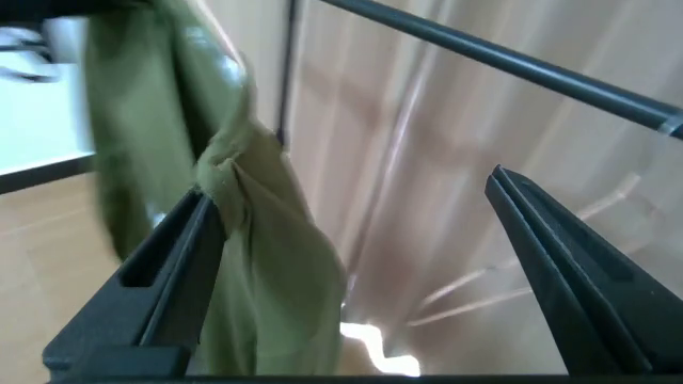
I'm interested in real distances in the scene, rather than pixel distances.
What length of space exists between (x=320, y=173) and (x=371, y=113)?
0.258m

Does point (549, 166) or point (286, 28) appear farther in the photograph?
point (286, 28)

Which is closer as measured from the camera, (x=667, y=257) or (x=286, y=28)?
(x=667, y=257)

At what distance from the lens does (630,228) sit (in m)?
0.520

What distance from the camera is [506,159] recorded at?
60.2 centimetres

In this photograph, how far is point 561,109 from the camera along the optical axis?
51.4cm

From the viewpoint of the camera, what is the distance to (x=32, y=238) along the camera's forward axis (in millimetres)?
1303

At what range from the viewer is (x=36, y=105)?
1361 mm

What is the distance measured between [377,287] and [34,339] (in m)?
1.073

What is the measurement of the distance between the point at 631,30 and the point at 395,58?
1.141 feet

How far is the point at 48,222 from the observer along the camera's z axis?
1366 millimetres

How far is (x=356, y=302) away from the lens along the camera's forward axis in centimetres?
112.9

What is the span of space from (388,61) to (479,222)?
363mm

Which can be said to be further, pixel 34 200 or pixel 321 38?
pixel 34 200

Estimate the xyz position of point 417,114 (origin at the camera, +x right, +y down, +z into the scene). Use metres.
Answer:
(0.150, -0.152, 0.672)

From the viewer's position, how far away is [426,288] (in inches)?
34.15

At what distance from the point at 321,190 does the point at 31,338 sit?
1024 millimetres

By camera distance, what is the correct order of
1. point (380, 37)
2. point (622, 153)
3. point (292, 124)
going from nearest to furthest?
point (622, 153) → point (380, 37) → point (292, 124)

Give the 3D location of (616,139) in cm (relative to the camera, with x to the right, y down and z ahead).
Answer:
(39.5, -7.7, 49.0)

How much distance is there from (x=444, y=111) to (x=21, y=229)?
5.311 feet

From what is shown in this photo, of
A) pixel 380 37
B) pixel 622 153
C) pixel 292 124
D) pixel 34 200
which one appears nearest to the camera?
pixel 622 153

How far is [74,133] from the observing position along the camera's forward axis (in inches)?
59.52

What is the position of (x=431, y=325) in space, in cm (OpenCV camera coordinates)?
(23.9, 34.8, 90.5)
